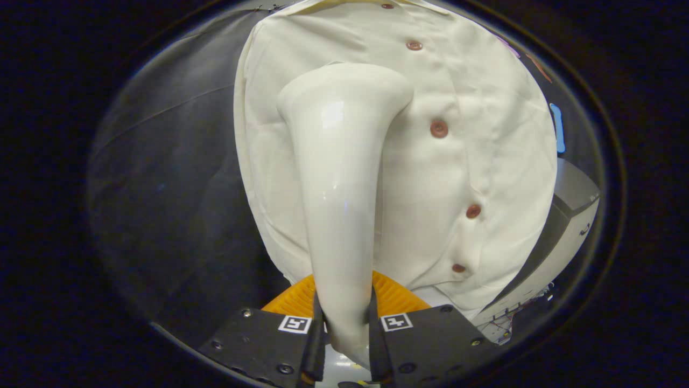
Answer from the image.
estimated depth of the cream buttoned cotton shirt at (484, 134): 4.5 inches
the button at (438, 129) distance from lens: 4.9 inches
the surface at (205, 202) compared to the surface at (289, 189), nearer: the surface at (289, 189)
